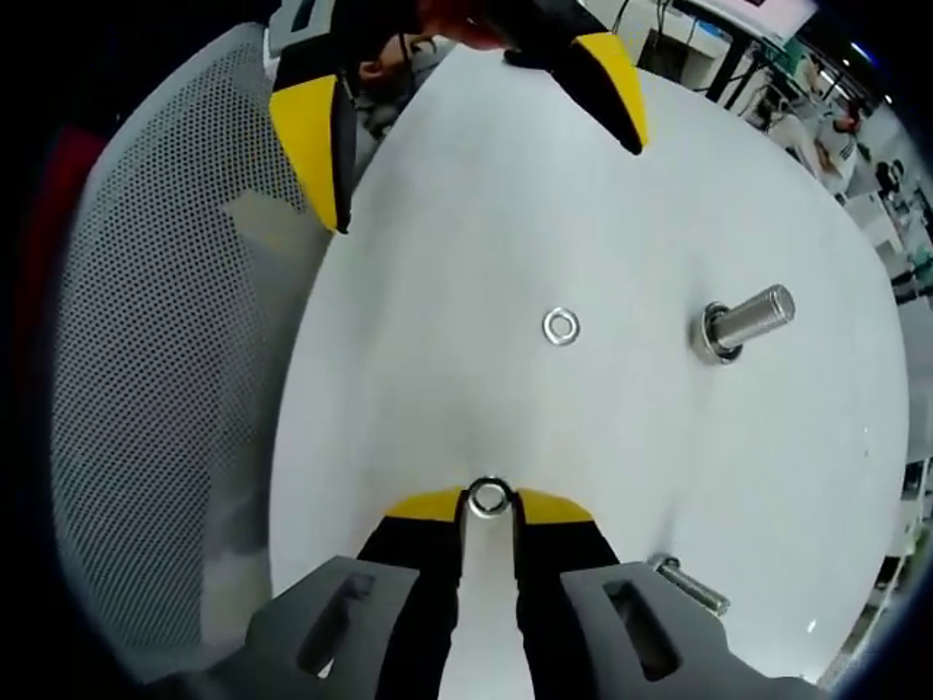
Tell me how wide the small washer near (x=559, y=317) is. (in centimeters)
1.9 centimeters
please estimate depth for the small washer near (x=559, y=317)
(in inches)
6.0 inches
